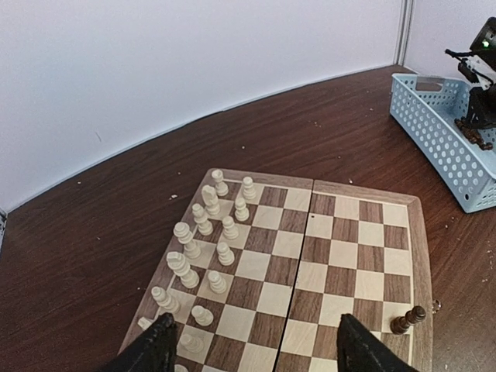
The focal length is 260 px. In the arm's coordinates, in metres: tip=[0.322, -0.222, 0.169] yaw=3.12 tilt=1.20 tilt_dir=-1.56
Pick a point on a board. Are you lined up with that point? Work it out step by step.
Board: pixel (324, 251)
Going straight down, the gripper lands at: (270, 365)
Gap right in the image: about 0.058 m
Gap up in the image: about 0.110 m
Image right, in the arm's axes = (cos(yaw), sin(yaw)) = (cos(3.12), sin(3.12)) = (-1.000, 0.022)
Image up, in the arm's axes = (-sin(yaw), cos(yaw)) = (-0.022, -1.000)
Move = gap right * image right + gap up * image up = 0.058 * (-1.000, 0.022) + 0.110 * (-0.022, -1.000) = (-0.060, -0.109) m
Target = tip + move = (0.322, -0.222) + (-0.060, -0.109) = (0.262, -0.331) m
Distance to move = sqrt((-0.060)^2 + (-0.109)^2) = 0.124 m
Lined up (within 0.02 m)? 0.124 >= 0.02, so no
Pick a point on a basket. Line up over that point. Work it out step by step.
Basket: pixel (426, 112)
Going straight down, the gripper lands at: (270, 365)
Gap right in the image: about 0.263 m
Gap up in the image: about 0.306 m
Image right, in the arm's axes = (cos(yaw), sin(yaw)) = (cos(3.12), sin(3.12)) = (-1.000, 0.022)
Image up, in the arm's axes = (-sin(yaw), cos(yaw)) = (-0.022, -1.000)
Move = gap right * image right + gap up * image up = 0.263 * (-1.000, 0.022) + 0.306 * (-0.022, -1.000) = (-0.270, -0.300) m
Target = tip + move = (0.322, -0.222) + (-0.270, -0.300) = (0.052, -0.522) m
Distance to move = sqrt((-0.270)^2 + (-0.300)^2) = 0.404 m
Lined up already (within 0.02 m)? 0.404 >= 0.02, so no
